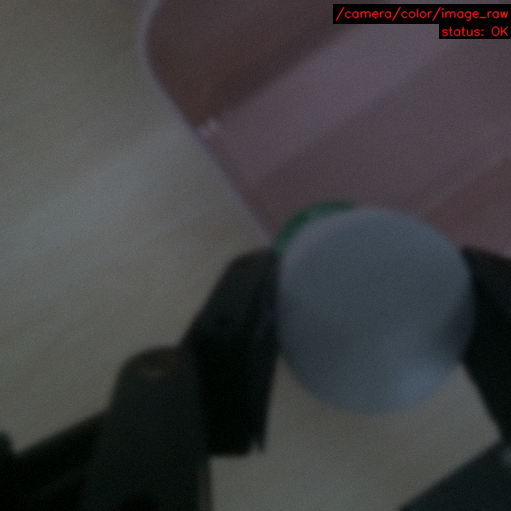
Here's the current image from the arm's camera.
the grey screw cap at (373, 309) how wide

0.04 meters

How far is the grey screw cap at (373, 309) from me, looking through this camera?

0.09 meters

